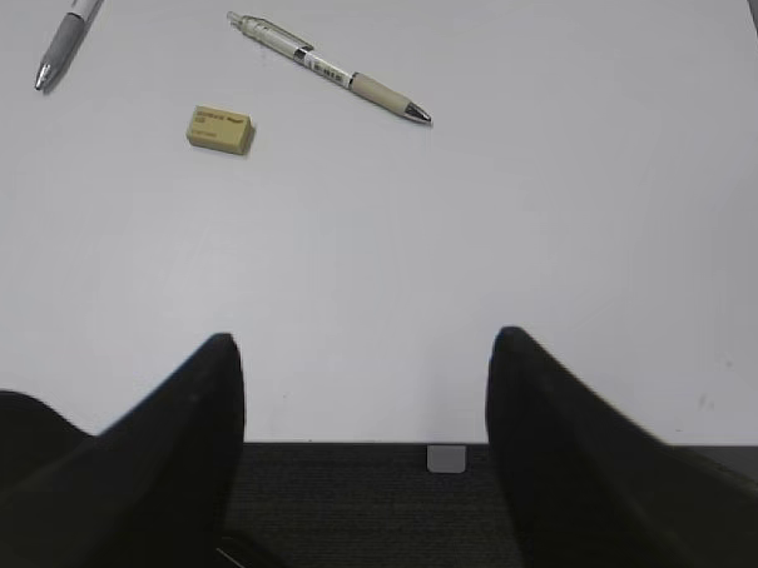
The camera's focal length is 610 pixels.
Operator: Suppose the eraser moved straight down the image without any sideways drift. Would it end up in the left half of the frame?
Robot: yes
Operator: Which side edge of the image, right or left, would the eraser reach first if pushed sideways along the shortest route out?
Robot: left
